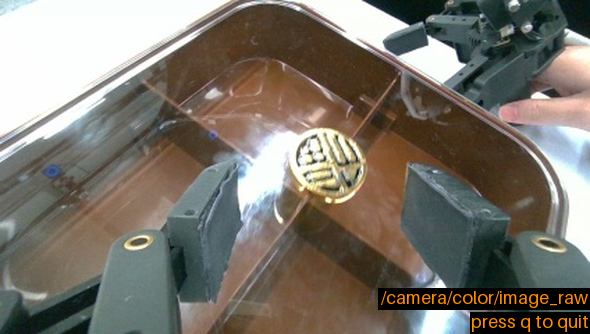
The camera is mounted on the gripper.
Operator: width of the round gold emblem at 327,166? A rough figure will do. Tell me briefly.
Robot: Close to 0.03 m.
